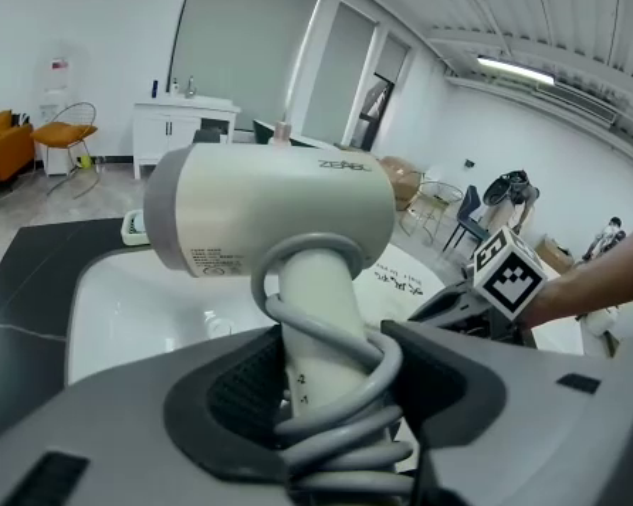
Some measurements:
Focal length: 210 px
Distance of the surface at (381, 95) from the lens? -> 3.00 meters
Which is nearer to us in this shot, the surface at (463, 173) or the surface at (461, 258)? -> The surface at (461, 258)
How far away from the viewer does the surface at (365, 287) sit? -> 0.37 meters
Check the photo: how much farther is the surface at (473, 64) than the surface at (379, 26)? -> 0.39 meters
